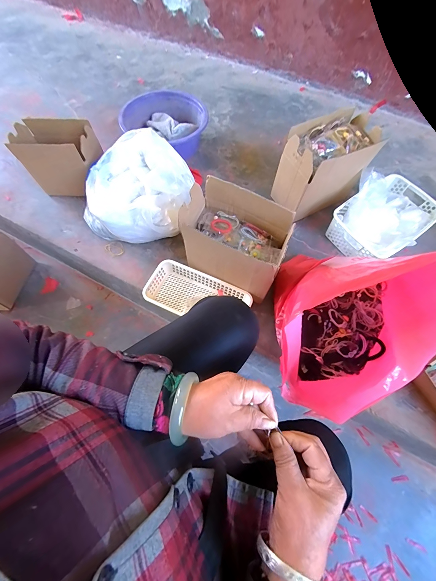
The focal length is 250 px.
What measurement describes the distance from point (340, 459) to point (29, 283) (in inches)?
41.99

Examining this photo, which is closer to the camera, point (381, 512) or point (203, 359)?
point (203, 359)

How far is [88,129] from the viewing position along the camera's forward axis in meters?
0.690

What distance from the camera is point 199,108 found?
34.13 inches

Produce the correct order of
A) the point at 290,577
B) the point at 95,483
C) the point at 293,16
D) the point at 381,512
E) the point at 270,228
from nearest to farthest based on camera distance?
the point at 95,483, the point at 290,577, the point at 270,228, the point at 381,512, the point at 293,16

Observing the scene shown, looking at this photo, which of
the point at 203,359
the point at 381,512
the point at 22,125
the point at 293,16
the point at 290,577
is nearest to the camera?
the point at 290,577

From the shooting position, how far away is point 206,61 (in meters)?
1.189

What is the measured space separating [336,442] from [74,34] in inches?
77.02

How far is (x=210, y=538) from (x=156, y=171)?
29.14 inches

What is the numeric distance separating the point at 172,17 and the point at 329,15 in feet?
2.220

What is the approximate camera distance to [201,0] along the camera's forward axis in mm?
1047

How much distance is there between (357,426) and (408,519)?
9.22 inches

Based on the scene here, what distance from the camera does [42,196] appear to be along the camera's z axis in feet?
2.736

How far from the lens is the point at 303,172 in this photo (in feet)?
2.220

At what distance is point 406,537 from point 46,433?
926mm

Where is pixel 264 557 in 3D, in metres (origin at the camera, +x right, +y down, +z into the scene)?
(0.044, 0.248, 0.235)

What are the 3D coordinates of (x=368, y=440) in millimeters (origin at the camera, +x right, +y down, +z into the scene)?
(433, 432, 731)

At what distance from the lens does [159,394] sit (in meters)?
0.271

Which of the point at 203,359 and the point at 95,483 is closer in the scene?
the point at 95,483

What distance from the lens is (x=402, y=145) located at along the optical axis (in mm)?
976

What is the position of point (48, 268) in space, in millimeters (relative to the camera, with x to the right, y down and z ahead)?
(-632, -81, 944)

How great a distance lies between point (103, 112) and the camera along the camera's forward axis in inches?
41.45

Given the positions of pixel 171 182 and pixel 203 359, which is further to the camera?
pixel 171 182
